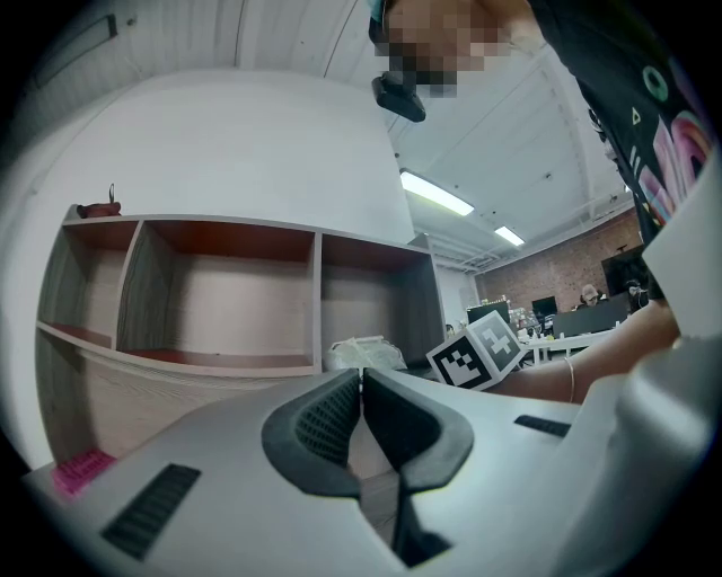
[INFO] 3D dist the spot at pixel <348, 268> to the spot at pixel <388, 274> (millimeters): 122
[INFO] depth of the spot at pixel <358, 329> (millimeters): 398
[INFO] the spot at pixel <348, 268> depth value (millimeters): 431
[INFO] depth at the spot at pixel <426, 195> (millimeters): 1984
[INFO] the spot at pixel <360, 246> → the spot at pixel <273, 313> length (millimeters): 241
